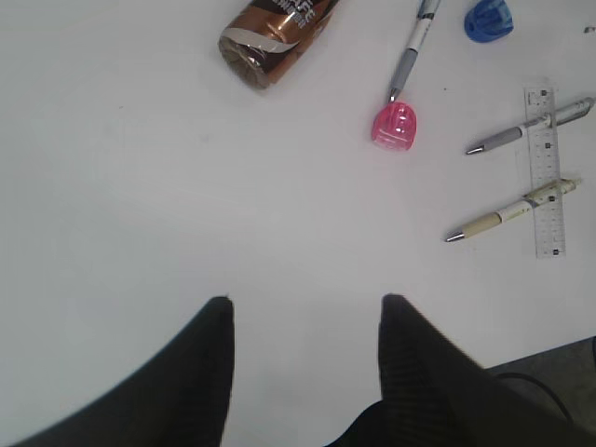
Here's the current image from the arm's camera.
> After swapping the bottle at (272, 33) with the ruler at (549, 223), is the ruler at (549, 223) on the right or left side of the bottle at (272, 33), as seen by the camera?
left
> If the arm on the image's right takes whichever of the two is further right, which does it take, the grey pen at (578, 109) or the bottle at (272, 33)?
the grey pen
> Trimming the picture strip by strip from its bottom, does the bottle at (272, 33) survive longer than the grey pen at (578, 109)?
yes
